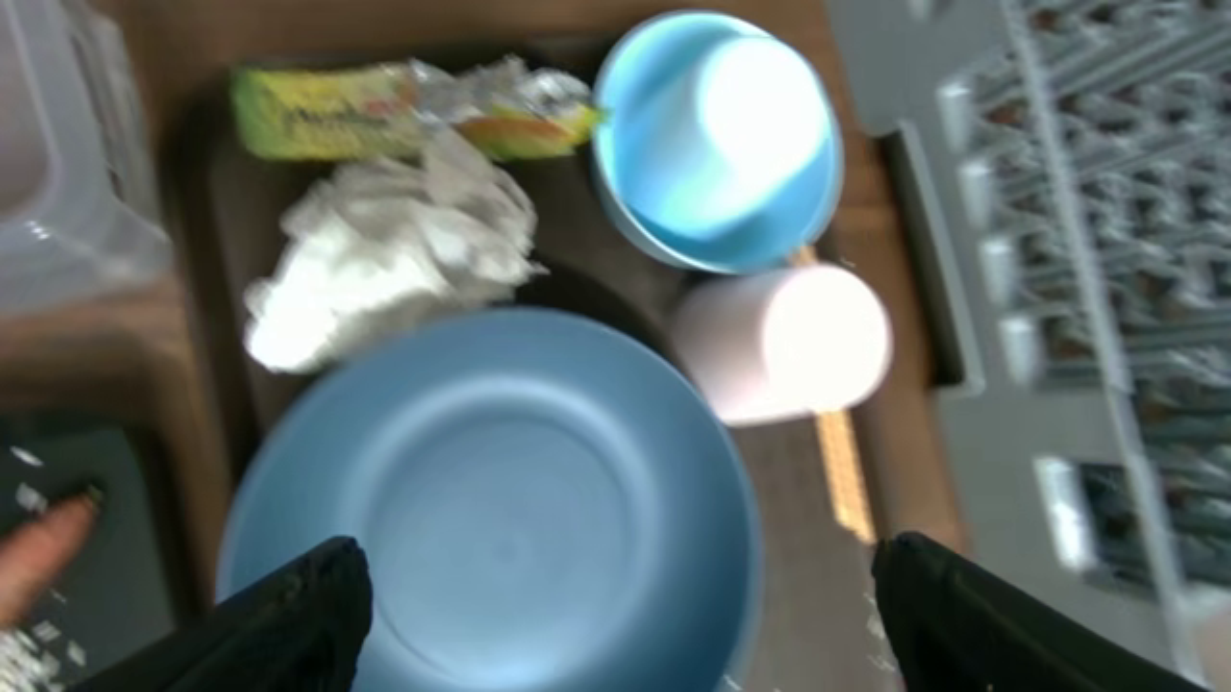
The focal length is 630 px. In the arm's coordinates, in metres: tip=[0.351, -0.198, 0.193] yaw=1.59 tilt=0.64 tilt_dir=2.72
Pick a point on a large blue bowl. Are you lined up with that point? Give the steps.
Large blue bowl: at (493, 519)
Spot straight below the gripper: (485, 468)
Offset right in the image: about 0.005 m
Offset up in the image: about -0.022 m
Image right, in the arm's axes = (cos(yaw), sin(yaw)) = (cos(1.59), sin(1.59)) = (-0.019, 1.000)
Image up, in the arm's axes = (-sin(yaw), cos(yaw)) = (-1.000, -0.019)
Move = offset right * image right + offset up * image up = 0.005 * (-0.019, 1.000) + (-0.022) * (-1.000, -0.019) = (0.022, 0.005) m
Goal = tip + move = (0.351, -0.198) + (0.022, 0.005) = (0.373, -0.193) m
Length of the move = sqrt(0.022^2 + 0.005^2) = 0.023 m
Lined up (within 0.02 m)? 0.023 >= 0.02, so no
